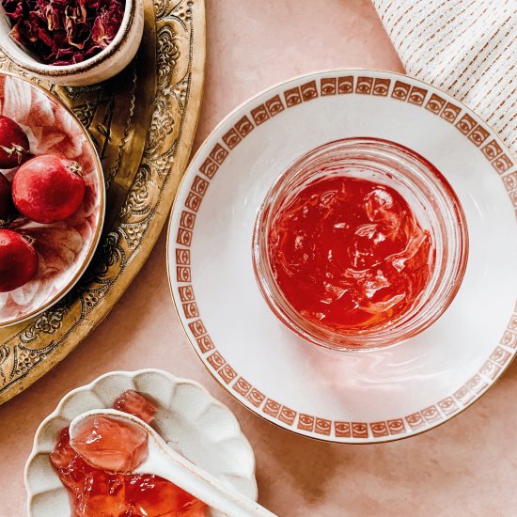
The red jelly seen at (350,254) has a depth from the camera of 14.6 inches.
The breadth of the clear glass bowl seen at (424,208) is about 3.2 inches.
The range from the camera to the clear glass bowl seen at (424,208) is 15.0 inches.
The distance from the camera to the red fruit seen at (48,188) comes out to 14.9 inches.
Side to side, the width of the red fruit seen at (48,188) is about 1.1 inches.
